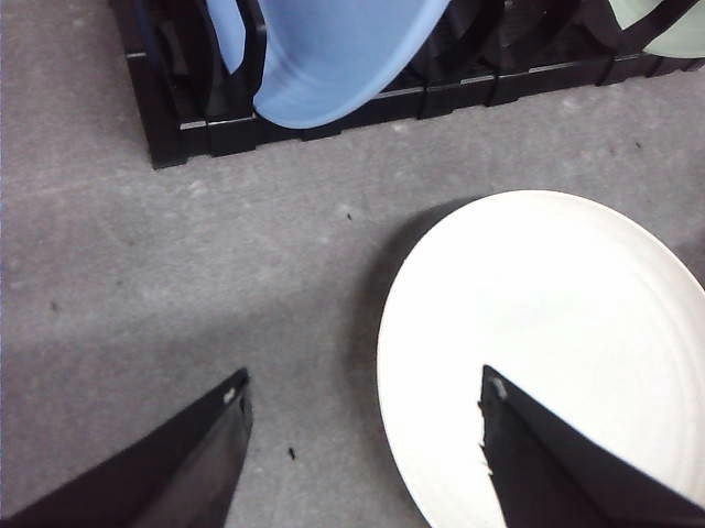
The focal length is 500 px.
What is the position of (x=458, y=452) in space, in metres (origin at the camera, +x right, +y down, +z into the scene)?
(0.045, 0.093, 0.246)

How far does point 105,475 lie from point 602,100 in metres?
0.380

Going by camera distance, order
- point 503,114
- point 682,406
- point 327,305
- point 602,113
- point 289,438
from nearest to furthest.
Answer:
point 289,438 < point 327,305 < point 682,406 < point 503,114 < point 602,113

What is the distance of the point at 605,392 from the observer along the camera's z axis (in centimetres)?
27.7

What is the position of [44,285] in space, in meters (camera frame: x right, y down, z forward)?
(-0.147, 0.010, 0.229)

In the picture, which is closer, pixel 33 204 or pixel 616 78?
pixel 33 204

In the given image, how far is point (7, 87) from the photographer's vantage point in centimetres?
25.7

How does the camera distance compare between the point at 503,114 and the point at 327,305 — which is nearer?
the point at 327,305

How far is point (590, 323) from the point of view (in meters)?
0.290

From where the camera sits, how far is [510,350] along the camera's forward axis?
273mm

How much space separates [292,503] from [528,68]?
281 mm

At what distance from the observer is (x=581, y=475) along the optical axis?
8.0 cm

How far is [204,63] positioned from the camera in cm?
26.4

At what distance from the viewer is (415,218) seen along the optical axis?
0.290m

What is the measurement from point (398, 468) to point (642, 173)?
25.8cm

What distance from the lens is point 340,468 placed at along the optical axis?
9.21 inches

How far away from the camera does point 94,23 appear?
0.282m

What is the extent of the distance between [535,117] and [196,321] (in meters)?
0.253

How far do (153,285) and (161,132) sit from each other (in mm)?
74

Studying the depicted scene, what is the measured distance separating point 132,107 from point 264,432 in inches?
7.27

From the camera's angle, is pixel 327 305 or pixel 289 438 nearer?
pixel 289 438

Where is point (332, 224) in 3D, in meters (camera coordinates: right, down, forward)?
(-0.019, -0.021, 0.275)

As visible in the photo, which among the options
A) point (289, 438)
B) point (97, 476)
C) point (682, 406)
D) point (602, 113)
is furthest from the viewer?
point (602, 113)
